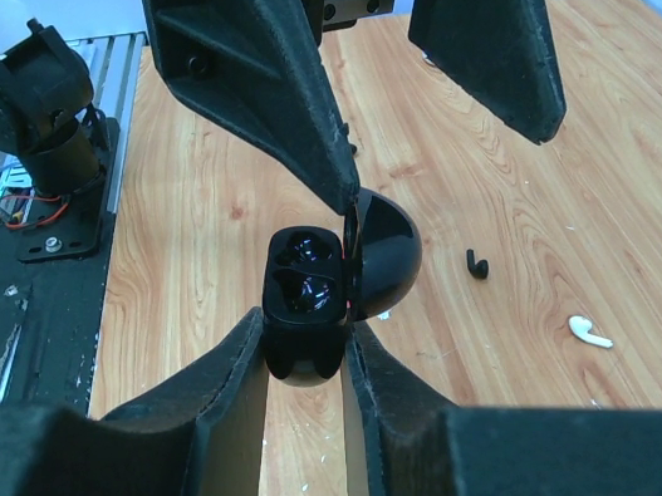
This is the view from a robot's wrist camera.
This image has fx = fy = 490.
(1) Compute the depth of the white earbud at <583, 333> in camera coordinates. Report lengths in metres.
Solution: 0.364 metres.
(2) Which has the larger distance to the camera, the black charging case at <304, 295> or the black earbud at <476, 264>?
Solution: The black earbud.
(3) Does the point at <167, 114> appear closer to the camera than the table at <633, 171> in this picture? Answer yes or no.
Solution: No.
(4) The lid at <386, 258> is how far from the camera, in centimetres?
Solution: 11.4 centimetres.
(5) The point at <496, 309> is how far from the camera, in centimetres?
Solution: 38.5 centimetres.
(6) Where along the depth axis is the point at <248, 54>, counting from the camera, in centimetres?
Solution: 13.0 centimetres.
